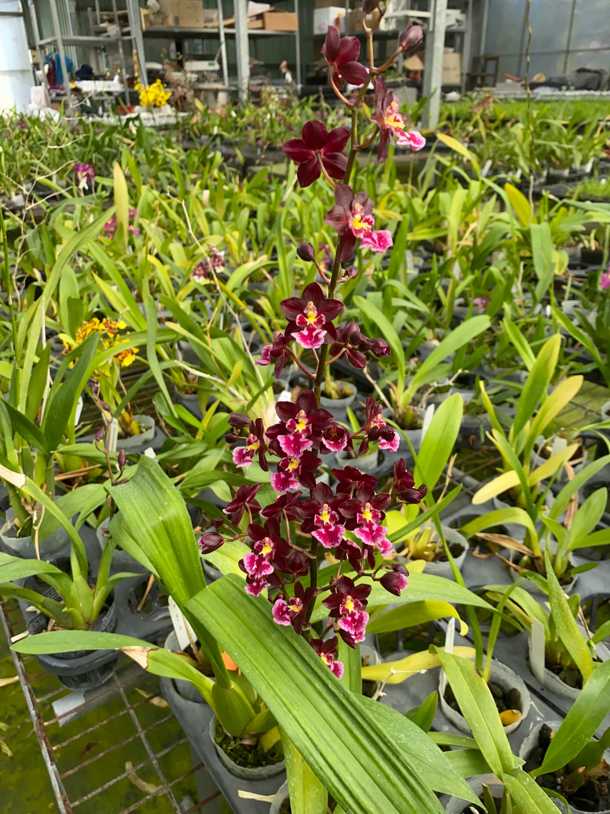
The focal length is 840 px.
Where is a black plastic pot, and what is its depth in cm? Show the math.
Position in the image: (78, 659)
Endpoints: (39, 613), (107, 680)
Span in the image = √((107 - 39)² + (680 - 613)²) = 95 px
Real span ≈ 9.3 cm
Depth = focal length × real span / span in the image = 840 × 9.3 / 95 = 82.2 cm
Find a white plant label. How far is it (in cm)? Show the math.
Position in the image: (447, 649)
Endpoints: (441, 694), (453, 616)
Span in the image = √((453 - 441)² + (694 - 616)²) = 79 px
Real span ≈ 6.7 cm
Depth = focal length × real span / span in the image = 840 × 6.7 / 79 = 71.2 cm
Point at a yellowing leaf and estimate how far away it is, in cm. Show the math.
Position in the image: (409, 666)
Endpoints: (363, 677), (473, 649)
Span in the image = √((473 - 363)² + (677 - 649)²) = 114 px
Real span ≈ 10.0 cm
Depth = focal length × real span / span in the image = 840 × 10.0 / 114 = 73.7 cm
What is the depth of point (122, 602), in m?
0.878
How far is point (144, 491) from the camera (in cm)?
61.1
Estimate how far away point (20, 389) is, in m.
0.903
